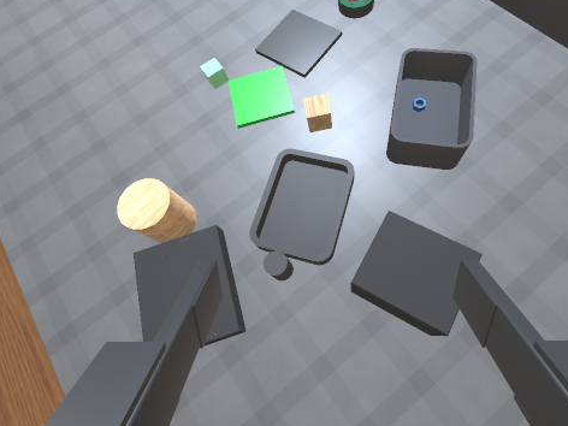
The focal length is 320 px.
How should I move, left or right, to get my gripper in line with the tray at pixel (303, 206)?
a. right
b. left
b
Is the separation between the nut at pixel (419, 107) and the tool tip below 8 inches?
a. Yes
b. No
b
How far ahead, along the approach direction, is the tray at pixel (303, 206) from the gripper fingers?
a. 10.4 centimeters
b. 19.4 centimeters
b
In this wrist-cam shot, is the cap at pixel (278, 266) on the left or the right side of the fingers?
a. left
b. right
a
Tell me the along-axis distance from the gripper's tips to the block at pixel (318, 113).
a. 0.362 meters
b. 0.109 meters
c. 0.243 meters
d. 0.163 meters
c
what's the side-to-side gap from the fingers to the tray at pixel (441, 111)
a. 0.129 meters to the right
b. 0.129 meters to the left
a
